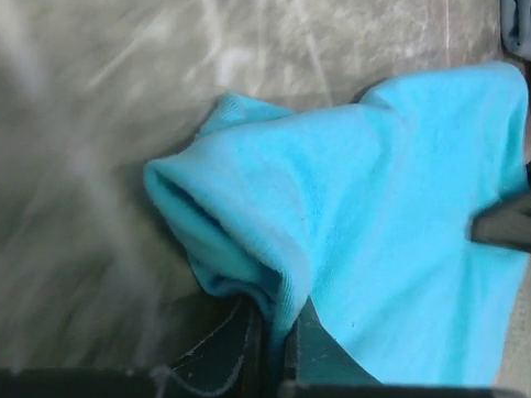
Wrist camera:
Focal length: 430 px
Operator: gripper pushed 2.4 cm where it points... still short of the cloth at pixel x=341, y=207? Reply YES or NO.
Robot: YES
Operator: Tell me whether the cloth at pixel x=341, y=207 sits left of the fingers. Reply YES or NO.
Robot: NO
